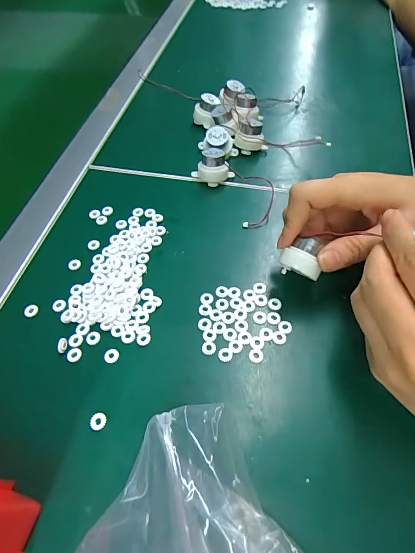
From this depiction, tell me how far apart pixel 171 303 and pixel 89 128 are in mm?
275

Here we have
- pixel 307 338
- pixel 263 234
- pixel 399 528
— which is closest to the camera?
pixel 399 528

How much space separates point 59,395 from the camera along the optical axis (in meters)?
0.237

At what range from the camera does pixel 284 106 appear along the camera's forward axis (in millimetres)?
417

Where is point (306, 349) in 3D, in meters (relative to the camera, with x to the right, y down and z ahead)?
(0.080, 0.058, 0.265)

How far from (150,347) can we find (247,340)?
0.074 metres

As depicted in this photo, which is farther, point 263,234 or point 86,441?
point 263,234

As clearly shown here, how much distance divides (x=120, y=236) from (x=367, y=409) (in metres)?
0.250

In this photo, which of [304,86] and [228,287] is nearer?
[228,287]

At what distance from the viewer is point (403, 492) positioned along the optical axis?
0.205 metres

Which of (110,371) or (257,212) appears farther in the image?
(257,212)

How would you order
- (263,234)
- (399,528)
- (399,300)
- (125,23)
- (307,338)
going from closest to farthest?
1. (399,300)
2. (399,528)
3. (307,338)
4. (263,234)
5. (125,23)

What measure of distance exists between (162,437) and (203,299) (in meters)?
0.126

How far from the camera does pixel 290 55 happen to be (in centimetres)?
50.0

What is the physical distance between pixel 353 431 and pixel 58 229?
304mm

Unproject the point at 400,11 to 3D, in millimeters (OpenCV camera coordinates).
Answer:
(332, -455, 566)

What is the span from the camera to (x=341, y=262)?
0.762 feet

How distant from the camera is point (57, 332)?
0.263 m

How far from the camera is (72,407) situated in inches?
9.17

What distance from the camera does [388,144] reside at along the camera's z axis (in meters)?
0.377

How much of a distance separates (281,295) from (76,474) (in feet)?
0.635

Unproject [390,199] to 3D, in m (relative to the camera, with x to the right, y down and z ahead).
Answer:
(0.124, -0.052, 0.224)

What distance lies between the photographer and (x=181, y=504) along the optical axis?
0.144 meters
